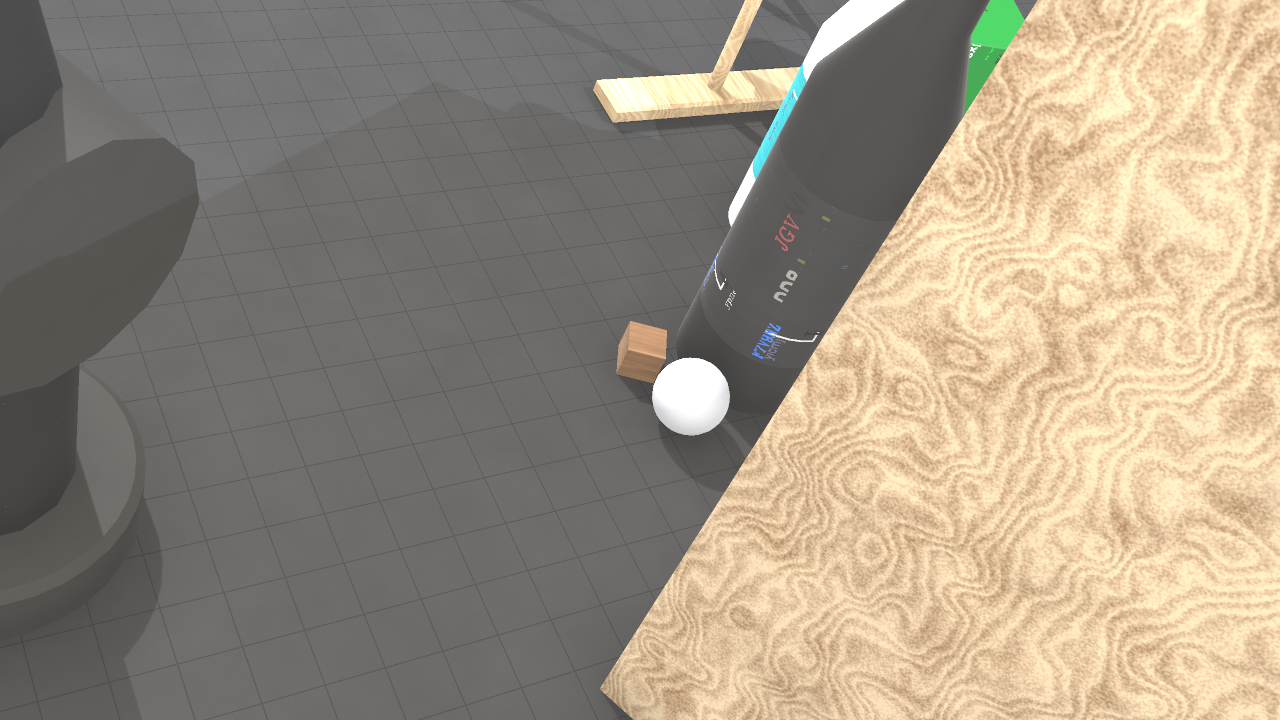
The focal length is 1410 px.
The true width of the ball at <690, 396> is 3.9 cm.
